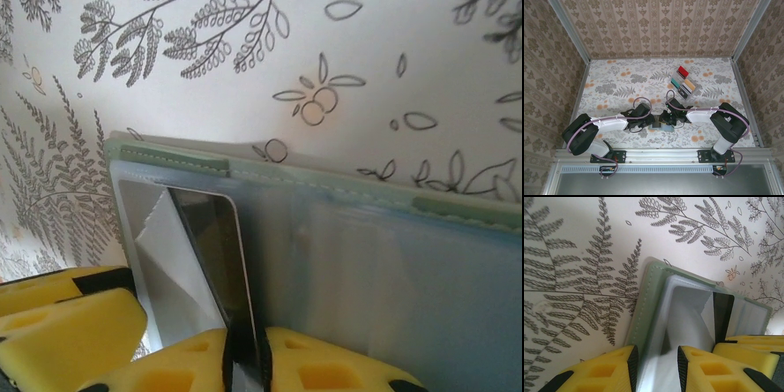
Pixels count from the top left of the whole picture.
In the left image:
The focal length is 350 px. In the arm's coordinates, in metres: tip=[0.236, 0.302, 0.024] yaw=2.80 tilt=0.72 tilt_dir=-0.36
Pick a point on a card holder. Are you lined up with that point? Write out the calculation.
Card holder: pixel (174, 159)
Spot straight below the gripper: (253, 337)
Error right in the image ~ -0.033 m
Error up in the image ~ 0.043 m
Image right, in the arm's axes = (cos(yaw), sin(yaw)) = (cos(2.80), sin(2.80)) = (-0.942, 0.335)
Image up, in the arm's axes = (-sin(yaw), cos(yaw)) = (-0.335, -0.942)
Move = error right * image right + error up * image up = -0.033 * (-0.942, 0.335) + 0.043 * (-0.335, -0.942) = (0.017, -0.052) m
New position = tip + move = (0.236, 0.302) + (0.017, -0.052) = (0.253, 0.250) m
Distance to move = sqrt(0.017**2 + (-0.052)**2) = 0.055 m
Lined up (within 0.02 m)? 0.055 >= 0.02, so no
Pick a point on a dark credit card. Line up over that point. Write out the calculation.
Dark credit card: pixel (218, 256)
Spot straight below the gripper: (253, 337)
Error right in the image ~ -0.012 m
Error up in the image ~ 0.020 m
Image right, in the arm's axes = (cos(yaw), sin(yaw)) = (cos(2.80), sin(2.80)) = (-0.942, 0.335)
Image up, in the arm's axes = (-sin(yaw), cos(yaw)) = (-0.335, -0.942)
Move = error right * image right + error up * image up = -0.012 * (-0.942, 0.335) + 0.020 * (-0.335, -0.942) = (0.005, -0.023) m
New position = tip + move = (0.236, 0.302) + (0.005, -0.023) = (0.241, 0.279) m
Distance to move = sqrt(0.005**2 + (-0.023)**2) = 0.024 m
Lined up to begin with (within 0.02 m)? 0.024 >= 0.02, so no
